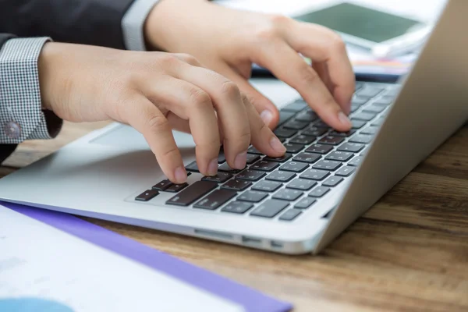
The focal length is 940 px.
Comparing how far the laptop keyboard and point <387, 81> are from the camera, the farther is point <387, 81>.
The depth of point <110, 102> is 79.5 centimetres.
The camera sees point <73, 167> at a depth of 82.7 centimetres.
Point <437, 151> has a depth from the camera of 83.2 centimetres.
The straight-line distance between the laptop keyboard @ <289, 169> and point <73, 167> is 19.8 centimetres.
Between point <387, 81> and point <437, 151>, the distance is 20.0 centimetres.
